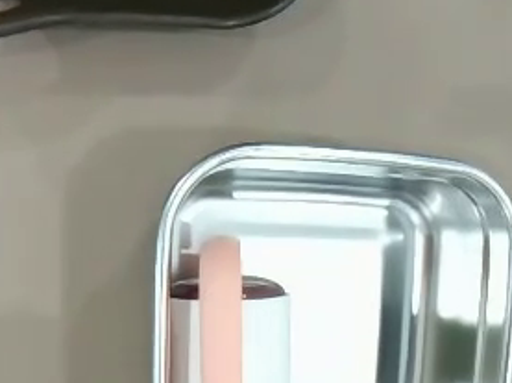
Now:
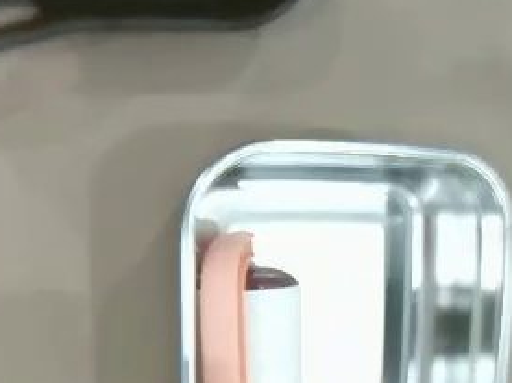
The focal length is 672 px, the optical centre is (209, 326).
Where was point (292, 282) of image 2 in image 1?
[281, 292]
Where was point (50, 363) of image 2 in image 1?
[21, 378]
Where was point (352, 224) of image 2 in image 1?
[347, 240]
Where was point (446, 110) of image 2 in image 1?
[452, 122]
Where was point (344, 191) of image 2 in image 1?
[341, 205]
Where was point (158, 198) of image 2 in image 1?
[140, 206]
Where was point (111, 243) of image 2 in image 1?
[89, 252]
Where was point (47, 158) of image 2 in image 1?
[24, 160]
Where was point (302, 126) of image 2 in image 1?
[297, 134]
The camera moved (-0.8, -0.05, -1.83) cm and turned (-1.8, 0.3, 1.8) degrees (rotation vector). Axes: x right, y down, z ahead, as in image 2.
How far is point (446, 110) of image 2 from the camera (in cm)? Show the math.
Match in image 1: (452, 122)
Lens distortion: too large to triangulate
Estimated depth ~ 28.2 cm
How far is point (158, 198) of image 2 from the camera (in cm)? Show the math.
Match in image 1: (140, 206)
Lens distortion: small
With the camera's turn undone = (140, 206) rotated by (1.8, -0.3, -1.8) degrees = (132, 186)
Shift in x = 132 - 158 = -26 px
Pixels from centre = 132 - 209 = -77 px
Depth = (focal length * move right - pixels from centre * move ahead) / shift = (672 * (-0.8) - (-77) * (-1.83)) / (-26) = (-537.6 - 140.91) / (-26) = -678.51 / (-26) = 26.1 cm
